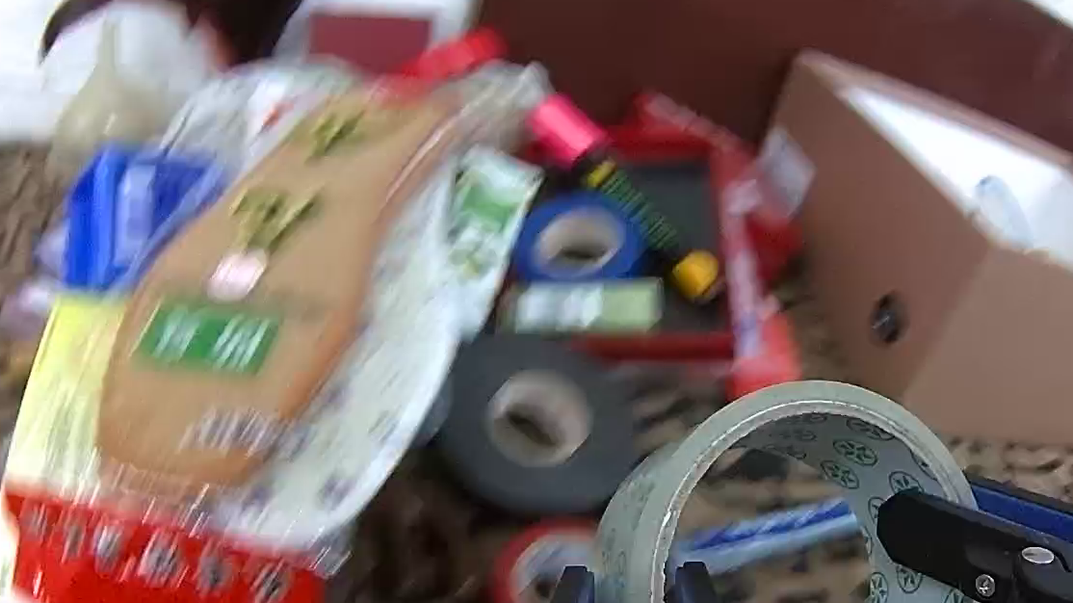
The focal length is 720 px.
**What's the blue tape roll at <566, 222>'s width, in cm? Digits only.**
5.7

**If you stretched a string from the blue tape roll at <566, 222> straight to the brown cardboard box at <1033, 309>, how long would it be, in cm? Digits only.**
22.4

**Estimate how far from the lens the blue tape roll at <566, 222> is. I need it in cm. Digits only.**
32.2

**What's the camera depth reading for the brown cardboard box at <1033, 309>, in cm? Digits only.**
30.2

